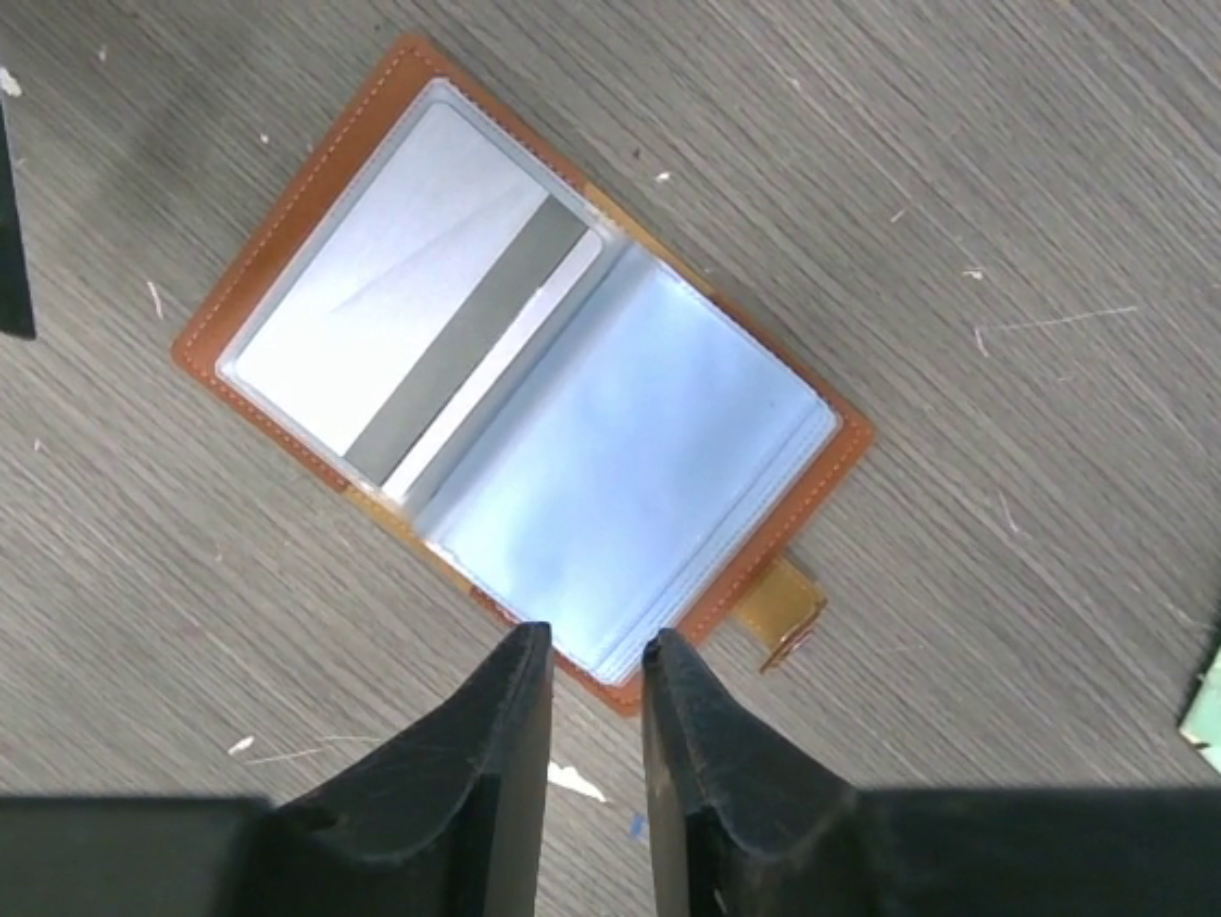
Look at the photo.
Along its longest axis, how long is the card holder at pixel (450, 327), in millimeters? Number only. 177
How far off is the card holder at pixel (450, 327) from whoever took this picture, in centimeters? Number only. 23.8
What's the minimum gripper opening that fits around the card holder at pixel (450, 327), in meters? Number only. 0.097
